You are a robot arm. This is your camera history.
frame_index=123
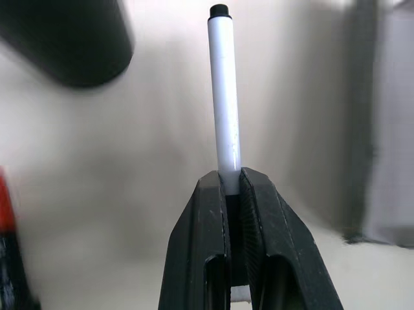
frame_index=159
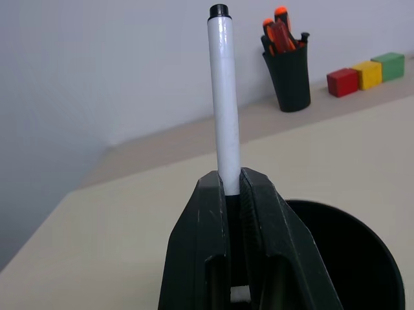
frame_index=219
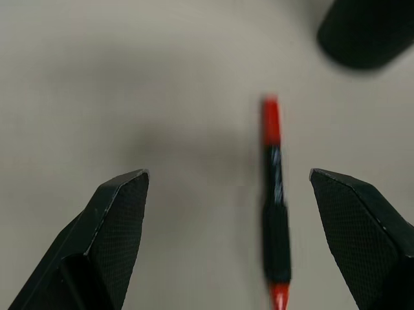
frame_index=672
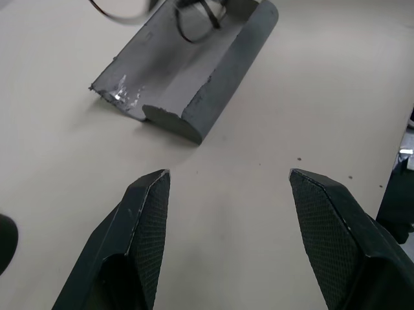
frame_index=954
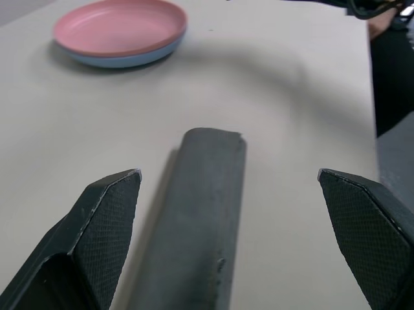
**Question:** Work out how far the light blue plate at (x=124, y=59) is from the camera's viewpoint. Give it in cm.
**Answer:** It's 31.4 cm away.

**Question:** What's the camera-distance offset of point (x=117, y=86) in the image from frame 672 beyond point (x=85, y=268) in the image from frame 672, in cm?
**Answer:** Point (x=117, y=86) in the image from frame 672 sits 18.6 cm further back.

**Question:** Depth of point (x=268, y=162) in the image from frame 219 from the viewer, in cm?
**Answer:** Maybe 15.5 cm.

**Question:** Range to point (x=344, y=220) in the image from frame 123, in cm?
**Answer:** 13.2 cm, roughly.

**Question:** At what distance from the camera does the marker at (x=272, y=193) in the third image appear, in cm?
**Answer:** The camera is 14.9 cm from the marker at (x=272, y=193) in the third image.

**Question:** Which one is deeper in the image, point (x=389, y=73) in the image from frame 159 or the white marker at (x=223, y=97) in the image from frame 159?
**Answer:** point (x=389, y=73) in the image from frame 159

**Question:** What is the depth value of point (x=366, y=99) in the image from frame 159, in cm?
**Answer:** The camera is 43.5 cm from point (x=366, y=99) in the image from frame 159.

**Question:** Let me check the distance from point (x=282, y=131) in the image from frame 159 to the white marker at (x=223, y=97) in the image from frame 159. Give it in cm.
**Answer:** Roughly 36.7 cm.

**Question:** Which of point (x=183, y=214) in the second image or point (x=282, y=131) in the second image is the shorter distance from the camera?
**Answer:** Point (x=183, y=214) in the second image is the nearer one.

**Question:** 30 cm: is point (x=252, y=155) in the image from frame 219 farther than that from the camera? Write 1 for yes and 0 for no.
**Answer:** 0

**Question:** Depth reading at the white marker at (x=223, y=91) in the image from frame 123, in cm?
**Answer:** It's 8.9 cm away.

